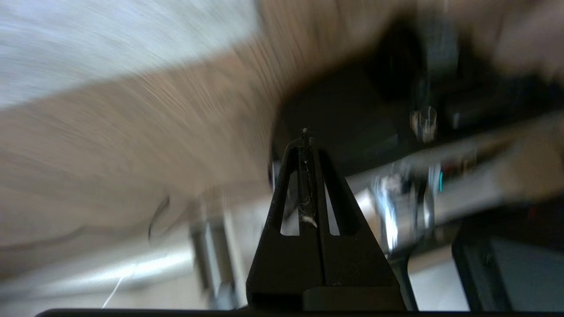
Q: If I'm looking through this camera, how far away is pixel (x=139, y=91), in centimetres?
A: 48.2 cm
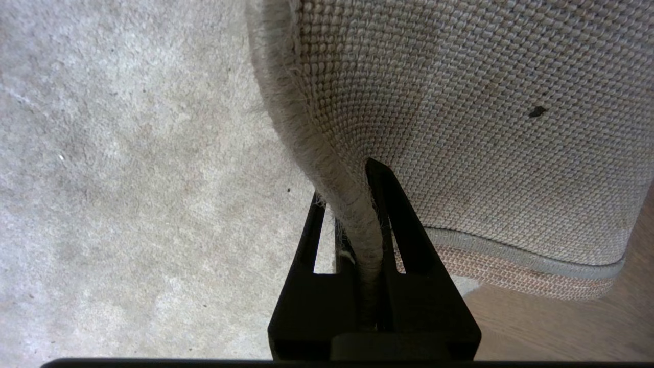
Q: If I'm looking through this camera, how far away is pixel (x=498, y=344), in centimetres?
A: 44.1 cm
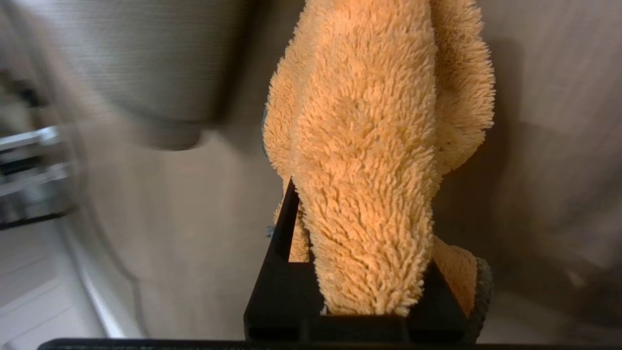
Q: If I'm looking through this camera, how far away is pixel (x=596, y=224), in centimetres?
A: 12.9 cm
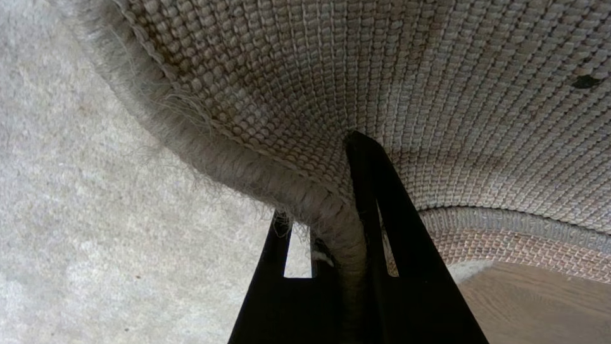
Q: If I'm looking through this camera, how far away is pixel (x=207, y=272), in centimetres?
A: 30.6 cm
